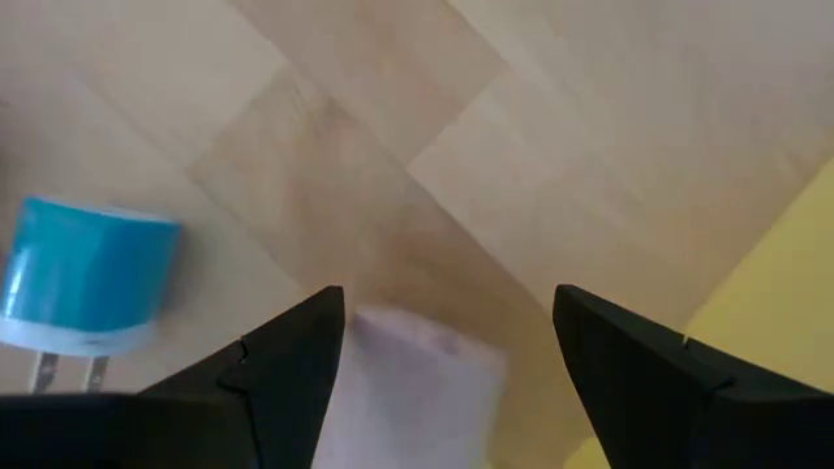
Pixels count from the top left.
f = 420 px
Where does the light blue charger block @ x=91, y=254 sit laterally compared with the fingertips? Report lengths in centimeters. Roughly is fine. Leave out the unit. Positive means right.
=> -9
